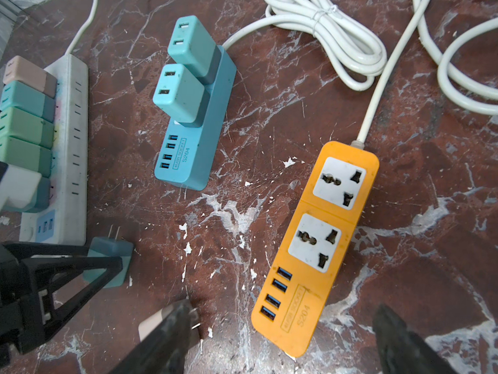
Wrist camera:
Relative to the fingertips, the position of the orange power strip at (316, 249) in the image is higher.
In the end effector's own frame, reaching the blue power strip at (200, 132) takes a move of 88 millimetres left, 30 millimetres up and 178 millimetres forward.
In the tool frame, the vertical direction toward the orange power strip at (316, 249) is down.
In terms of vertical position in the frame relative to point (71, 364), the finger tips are further up.
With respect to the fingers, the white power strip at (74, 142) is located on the left.
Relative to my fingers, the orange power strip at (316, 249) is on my right.
